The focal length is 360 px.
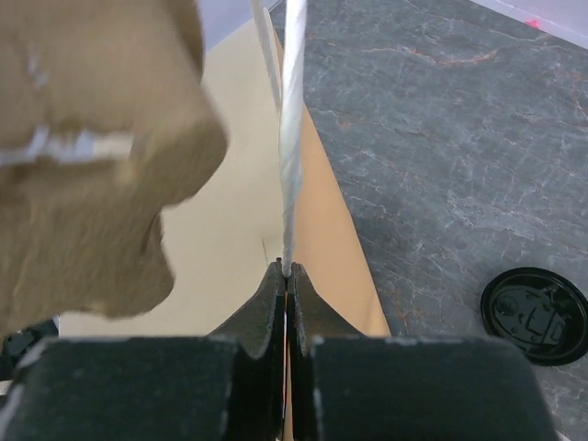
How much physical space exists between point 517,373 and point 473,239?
40.6cm

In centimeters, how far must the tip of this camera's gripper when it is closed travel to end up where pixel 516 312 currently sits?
30.7

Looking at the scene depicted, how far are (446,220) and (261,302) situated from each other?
36.3cm

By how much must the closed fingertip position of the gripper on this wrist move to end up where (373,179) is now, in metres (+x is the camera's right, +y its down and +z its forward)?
(0.103, -0.073, 0.301)

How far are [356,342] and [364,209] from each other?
414mm

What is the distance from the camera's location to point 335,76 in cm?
52.2

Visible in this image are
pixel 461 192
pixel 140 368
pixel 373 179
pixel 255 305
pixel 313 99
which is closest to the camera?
pixel 140 368

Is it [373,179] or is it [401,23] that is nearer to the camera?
[373,179]

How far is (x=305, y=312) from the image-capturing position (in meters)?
0.092

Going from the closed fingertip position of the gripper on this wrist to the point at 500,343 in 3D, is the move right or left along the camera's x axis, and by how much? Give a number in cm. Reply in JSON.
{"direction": "right", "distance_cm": 2.2}

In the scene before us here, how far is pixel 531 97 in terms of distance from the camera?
0.439m

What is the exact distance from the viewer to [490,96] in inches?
17.78

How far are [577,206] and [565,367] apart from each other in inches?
6.61

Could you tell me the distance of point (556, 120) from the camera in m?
0.421

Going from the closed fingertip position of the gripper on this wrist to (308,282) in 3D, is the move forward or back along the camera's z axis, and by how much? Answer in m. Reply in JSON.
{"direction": "back", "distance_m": 0.030}

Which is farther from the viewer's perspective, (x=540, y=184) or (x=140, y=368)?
(x=540, y=184)

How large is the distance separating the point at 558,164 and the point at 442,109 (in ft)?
0.480

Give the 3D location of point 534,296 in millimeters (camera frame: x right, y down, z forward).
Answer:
(238, 74, 350)

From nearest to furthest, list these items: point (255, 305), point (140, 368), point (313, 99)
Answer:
point (140, 368) < point (255, 305) < point (313, 99)

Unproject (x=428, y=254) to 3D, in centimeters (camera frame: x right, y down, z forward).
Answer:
(15.2, 3.8, 40.1)

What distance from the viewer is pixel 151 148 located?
0.062 meters

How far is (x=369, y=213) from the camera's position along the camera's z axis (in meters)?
0.435

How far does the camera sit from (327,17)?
568mm

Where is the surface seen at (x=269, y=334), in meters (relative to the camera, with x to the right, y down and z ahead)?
(-0.005, 0.025, 0.078)

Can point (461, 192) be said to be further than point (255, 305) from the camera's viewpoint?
Yes

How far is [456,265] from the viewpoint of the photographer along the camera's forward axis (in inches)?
15.36

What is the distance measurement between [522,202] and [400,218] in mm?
133
